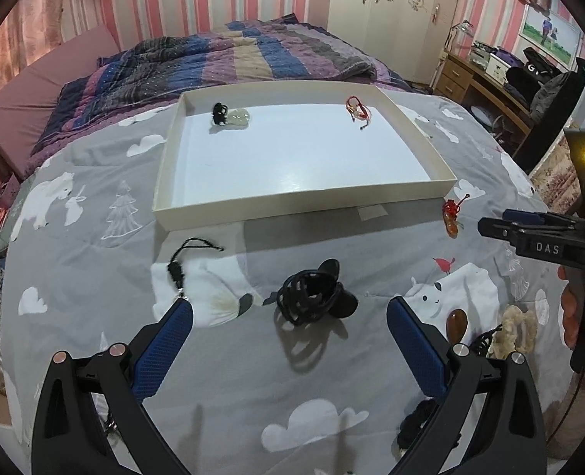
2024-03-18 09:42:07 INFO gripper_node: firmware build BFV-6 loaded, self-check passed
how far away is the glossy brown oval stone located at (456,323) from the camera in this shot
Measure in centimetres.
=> 17.4
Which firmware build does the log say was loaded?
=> The log says firmware build BFV-6 was loaded.
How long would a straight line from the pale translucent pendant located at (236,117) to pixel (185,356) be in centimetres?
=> 29.0
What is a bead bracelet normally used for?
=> Wearing on the wrist as jewellery
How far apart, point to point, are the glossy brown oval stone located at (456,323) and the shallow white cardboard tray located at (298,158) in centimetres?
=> 24.6
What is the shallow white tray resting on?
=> The grey patterned quilt
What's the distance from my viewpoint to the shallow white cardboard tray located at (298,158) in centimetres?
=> 26.9
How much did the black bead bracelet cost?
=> Can't tell from the photo
